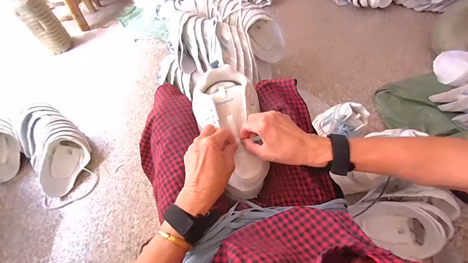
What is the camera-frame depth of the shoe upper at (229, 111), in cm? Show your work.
Edges: (212, 68), (256, 195)
Actual span across the line of sight: about 26.6 cm
Span in the image = sqrt((256 - 212)^2 + (195 - 68)^2) = 134 px
Focal length: about 210 px
Depth = focal length * actual span / span in the image = 210 * 26.6 / 134 = 41.7 cm
